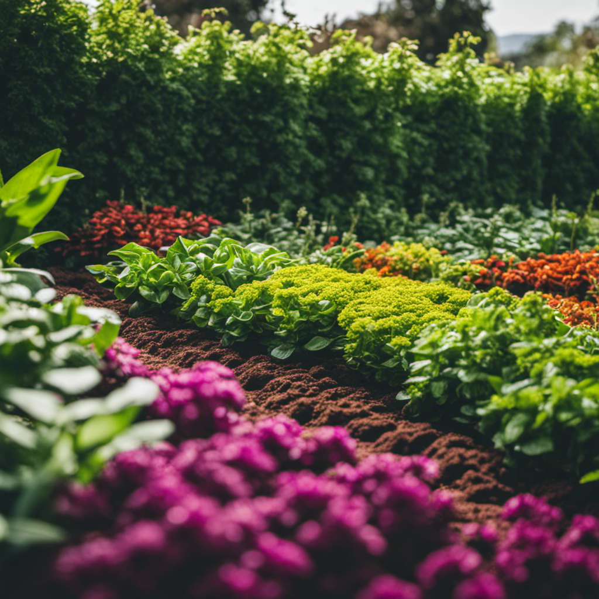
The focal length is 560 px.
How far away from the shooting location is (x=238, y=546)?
127cm

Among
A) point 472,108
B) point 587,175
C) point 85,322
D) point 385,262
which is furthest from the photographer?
point 587,175

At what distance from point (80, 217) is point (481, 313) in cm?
427

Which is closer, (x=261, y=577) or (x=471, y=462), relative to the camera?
(x=261, y=577)

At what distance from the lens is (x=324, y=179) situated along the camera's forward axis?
702cm

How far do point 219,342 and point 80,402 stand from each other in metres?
2.00

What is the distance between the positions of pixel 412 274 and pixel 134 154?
299 centimetres

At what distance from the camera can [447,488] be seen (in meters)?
2.20

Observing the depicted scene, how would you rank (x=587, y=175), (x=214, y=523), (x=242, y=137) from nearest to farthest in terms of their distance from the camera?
(x=214, y=523) → (x=242, y=137) → (x=587, y=175)

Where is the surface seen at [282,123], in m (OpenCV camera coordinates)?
(-0.19, -2.01, 6.40)

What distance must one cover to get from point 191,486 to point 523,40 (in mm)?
58451

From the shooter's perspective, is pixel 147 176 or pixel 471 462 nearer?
pixel 471 462

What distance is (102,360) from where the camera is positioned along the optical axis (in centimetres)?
233

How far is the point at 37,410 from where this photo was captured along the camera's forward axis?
1.43m

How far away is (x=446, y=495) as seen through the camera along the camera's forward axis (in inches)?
75.5

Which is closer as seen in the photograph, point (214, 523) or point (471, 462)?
point (214, 523)

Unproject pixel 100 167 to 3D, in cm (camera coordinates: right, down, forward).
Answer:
(-198, -132, 559)

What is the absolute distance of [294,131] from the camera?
6.53 m

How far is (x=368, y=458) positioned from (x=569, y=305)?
2888mm

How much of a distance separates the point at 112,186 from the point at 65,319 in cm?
402

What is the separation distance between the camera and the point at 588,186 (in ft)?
33.9

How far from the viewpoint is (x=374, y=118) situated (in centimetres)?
720

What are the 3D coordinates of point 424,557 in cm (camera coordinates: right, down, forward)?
(36, 74, 162)
